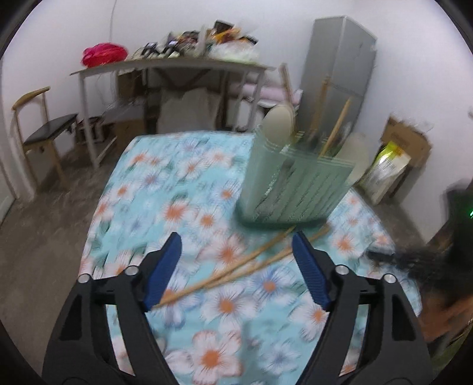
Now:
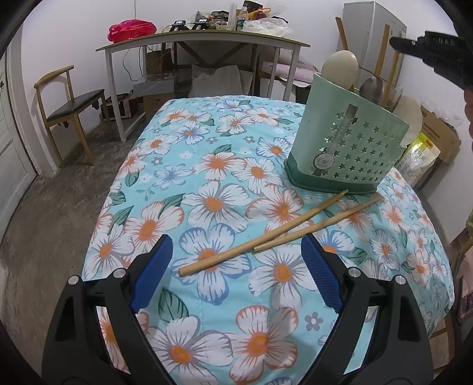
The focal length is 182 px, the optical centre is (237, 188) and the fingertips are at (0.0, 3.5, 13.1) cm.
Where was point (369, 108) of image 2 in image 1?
[306, 159]
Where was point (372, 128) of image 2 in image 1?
[311, 175]
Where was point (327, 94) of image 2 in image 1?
[261, 153]
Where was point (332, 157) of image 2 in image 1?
[274, 203]
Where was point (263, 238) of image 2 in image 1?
[210, 279]
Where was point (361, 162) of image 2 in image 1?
[305, 203]
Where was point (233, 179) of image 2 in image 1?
[186, 228]
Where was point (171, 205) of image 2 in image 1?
[138, 252]
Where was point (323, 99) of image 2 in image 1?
[259, 157]
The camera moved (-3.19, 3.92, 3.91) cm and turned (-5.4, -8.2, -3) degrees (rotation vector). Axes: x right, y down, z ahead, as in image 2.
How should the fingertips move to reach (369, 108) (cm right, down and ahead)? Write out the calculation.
Same point in image 1: (306, 159)
Lens distortion: too large to triangulate
Estimated depth: about 14.0 cm
Right of the camera: about 13.9 cm
Down from the camera: about -8.4 cm
Offset = (right, down, depth) - fingertips = (13.9, -8.4, 14.0) - (0.0, 3.5, 13.1) = (13.9, -11.9, 0.9) cm
Between the fingers? no
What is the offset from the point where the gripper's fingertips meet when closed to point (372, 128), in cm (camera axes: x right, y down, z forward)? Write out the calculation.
Same point in image 1: (311, 175)
Lens distortion: too large to triangulate
Estimated depth: about 15.8 cm
Right of the camera: about 15.4 cm
Down from the camera: about -6.8 cm
Offset = (right, down, depth) - fingertips = (15.4, -6.8, 15.8) - (0.0, 3.5, 13.1) = (15.4, -10.3, 2.7) cm
Between the fingers? no
